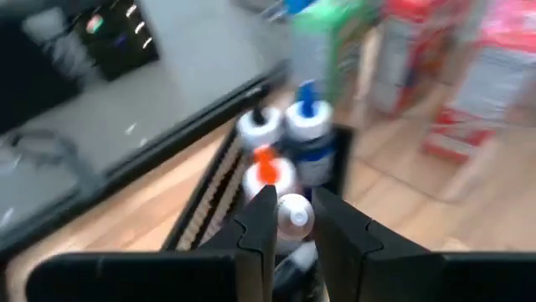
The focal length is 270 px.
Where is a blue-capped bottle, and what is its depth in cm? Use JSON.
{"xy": [307, 116], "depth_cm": 18.6}
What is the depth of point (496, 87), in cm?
18.8
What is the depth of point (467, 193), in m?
0.239
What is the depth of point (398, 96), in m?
0.278
